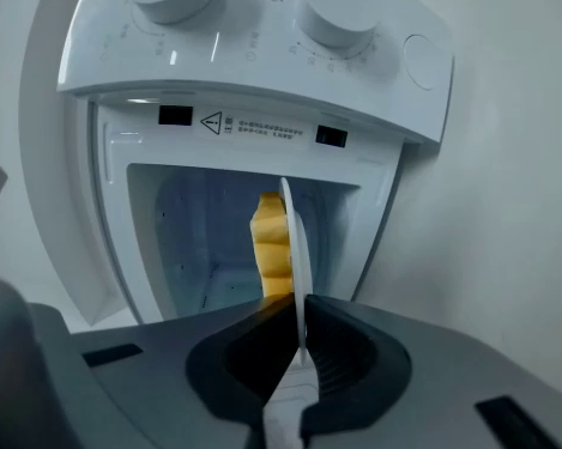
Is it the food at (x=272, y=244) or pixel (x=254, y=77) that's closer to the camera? pixel (x=254, y=77)
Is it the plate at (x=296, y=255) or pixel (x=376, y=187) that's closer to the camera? plate at (x=296, y=255)
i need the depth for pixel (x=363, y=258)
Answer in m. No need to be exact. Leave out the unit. 0.17
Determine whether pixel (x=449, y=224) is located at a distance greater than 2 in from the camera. Yes
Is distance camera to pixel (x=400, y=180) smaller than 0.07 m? No
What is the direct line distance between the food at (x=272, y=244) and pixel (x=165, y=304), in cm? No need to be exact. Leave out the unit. 15
